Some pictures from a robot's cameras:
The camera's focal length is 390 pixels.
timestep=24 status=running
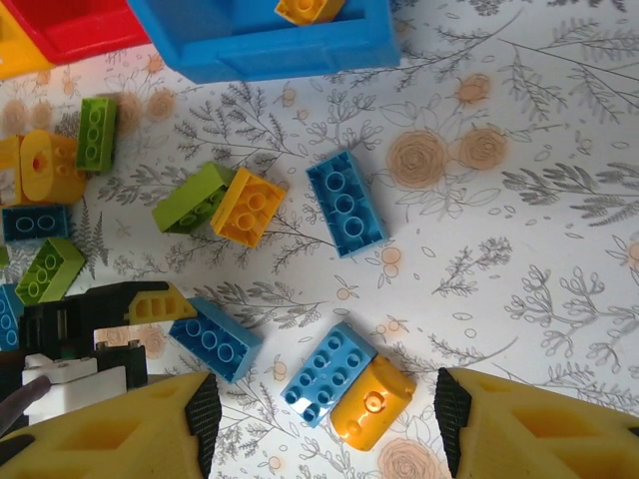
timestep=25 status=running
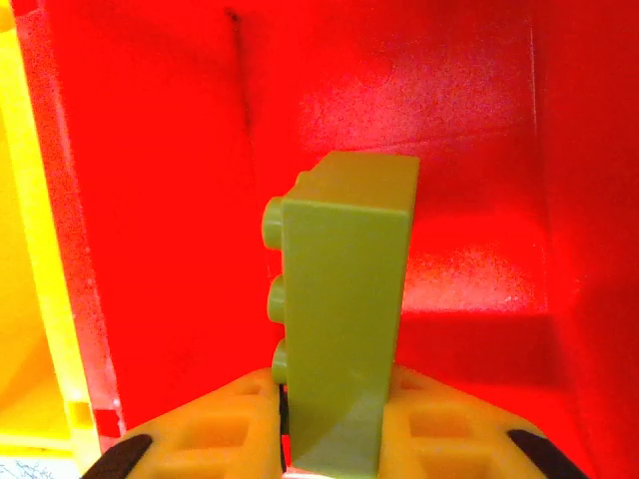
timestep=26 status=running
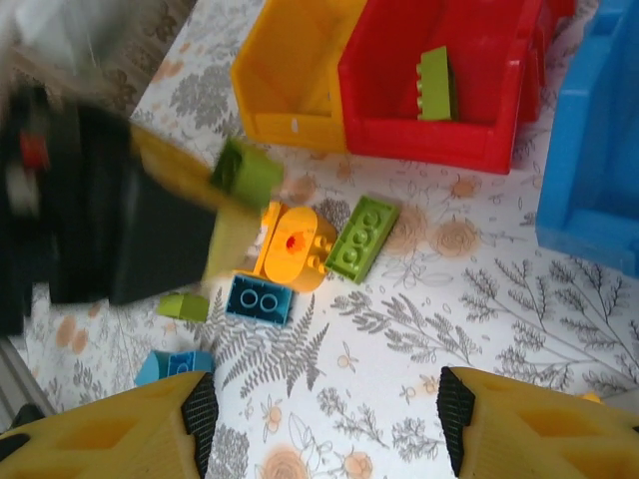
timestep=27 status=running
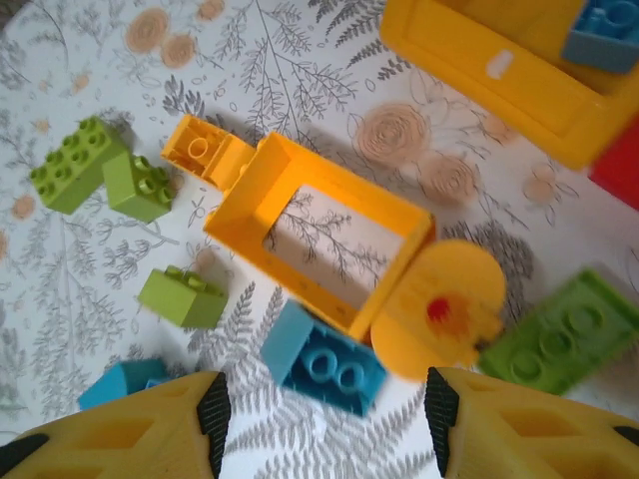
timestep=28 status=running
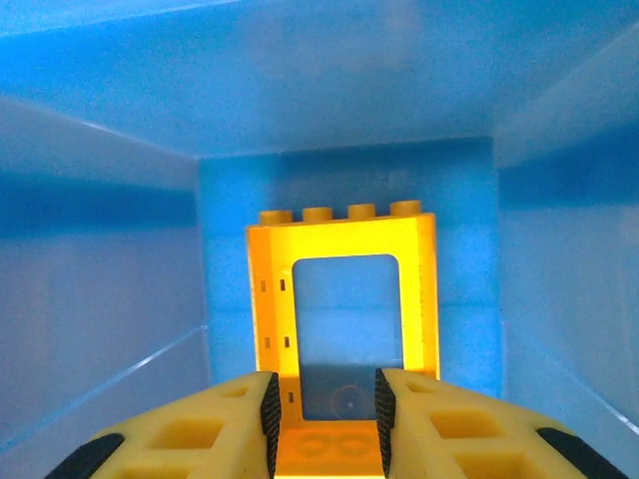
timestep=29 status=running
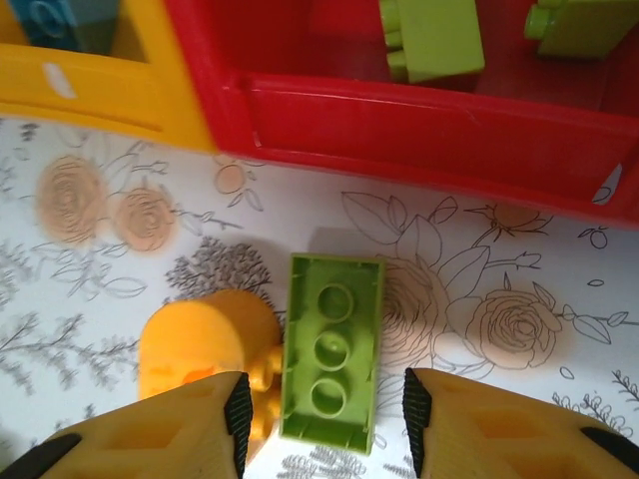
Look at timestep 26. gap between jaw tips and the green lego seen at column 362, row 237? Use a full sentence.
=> The gap from the gripper tips to the green lego seen at column 362, row 237 is around 20.9 cm.
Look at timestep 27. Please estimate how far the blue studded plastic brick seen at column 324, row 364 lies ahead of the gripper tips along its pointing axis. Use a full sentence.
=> Along the gripper's pointing direction, the blue studded plastic brick seen at column 324, row 364 lies ahead of the fingertips by 6.6 cm.
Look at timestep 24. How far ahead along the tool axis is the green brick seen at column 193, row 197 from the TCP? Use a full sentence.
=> Looking down the gripper's axis, the fingertips are behind the green brick seen at column 193, row 197 by 19.6 cm.
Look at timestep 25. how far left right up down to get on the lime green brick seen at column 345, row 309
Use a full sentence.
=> For the TCP to aim directly at the lime green brick seen at column 345, row 309, the required in-plane correction is 0.3 cm right and 3.2 cm up.
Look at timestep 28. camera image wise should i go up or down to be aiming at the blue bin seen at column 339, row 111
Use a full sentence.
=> For pointing at the blue bin seen at column 339, row 111, the required shift in the wrist image is up.
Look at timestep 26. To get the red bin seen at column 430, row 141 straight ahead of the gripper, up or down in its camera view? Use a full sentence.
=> For pointing at the red bin seen at column 430, row 141, the required shift in the wrist image is up.
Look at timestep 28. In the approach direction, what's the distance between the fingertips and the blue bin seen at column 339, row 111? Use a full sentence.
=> Looking down the gripper's axis, the fingertips are behind the blue bin seen at column 339, row 111 by 5.1 cm.
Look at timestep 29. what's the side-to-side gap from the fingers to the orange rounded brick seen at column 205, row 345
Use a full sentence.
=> For the fingers to line up with the orange rounded brick seen at column 205, row 345, the hand should shift 3.7 cm left.
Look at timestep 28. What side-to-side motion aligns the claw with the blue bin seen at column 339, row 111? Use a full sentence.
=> To be in line with the blue bin seen at column 339, row 111, the fingertips should slide 0.4 cm right.
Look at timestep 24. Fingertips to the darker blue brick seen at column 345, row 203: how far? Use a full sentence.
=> The distance separating the darker blue brick seen at column 345, row 203 from the fingertips is 17.3 cm.
